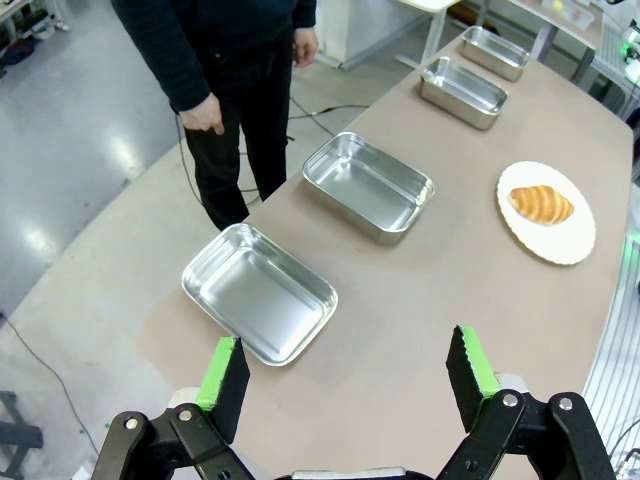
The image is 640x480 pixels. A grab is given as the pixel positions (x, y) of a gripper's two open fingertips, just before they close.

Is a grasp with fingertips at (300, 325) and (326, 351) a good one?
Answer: Yes

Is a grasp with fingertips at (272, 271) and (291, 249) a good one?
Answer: Yes

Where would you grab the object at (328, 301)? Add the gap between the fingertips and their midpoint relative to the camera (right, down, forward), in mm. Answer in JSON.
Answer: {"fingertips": [[262, 268], [284, 240]], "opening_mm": 53, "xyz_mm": [-65, 12, 502]}

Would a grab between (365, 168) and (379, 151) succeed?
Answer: Yes

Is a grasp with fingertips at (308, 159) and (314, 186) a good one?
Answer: No

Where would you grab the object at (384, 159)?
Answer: [[355, 241], [367, 213]]

